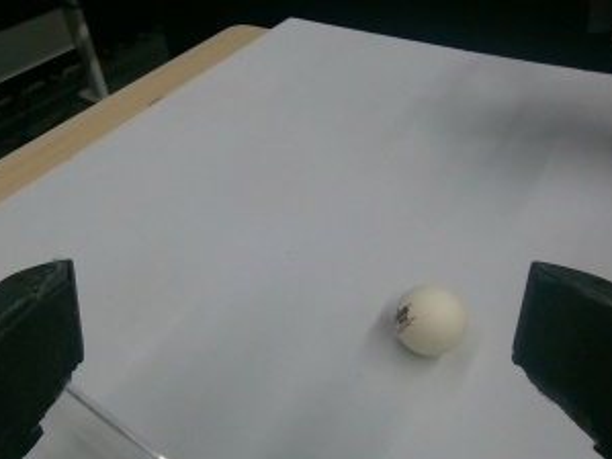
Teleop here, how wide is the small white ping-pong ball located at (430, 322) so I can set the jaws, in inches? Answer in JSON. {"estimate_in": 1.4}
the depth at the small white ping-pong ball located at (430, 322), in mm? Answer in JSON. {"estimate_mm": 239}
